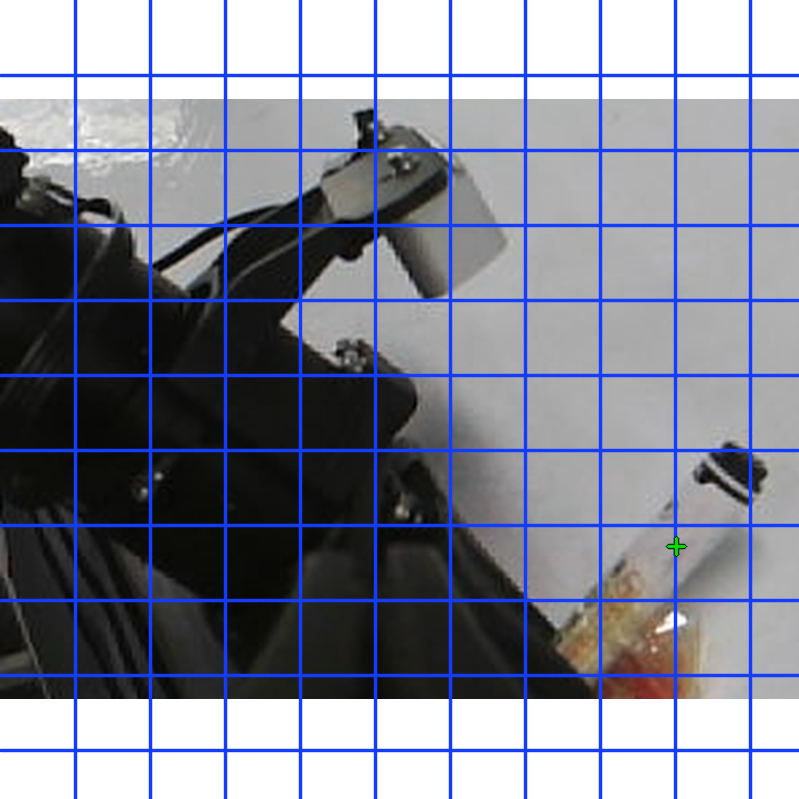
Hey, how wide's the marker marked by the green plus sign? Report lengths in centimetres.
1.6
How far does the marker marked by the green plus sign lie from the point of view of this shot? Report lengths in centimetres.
33.7
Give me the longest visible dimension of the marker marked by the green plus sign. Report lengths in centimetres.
7.1
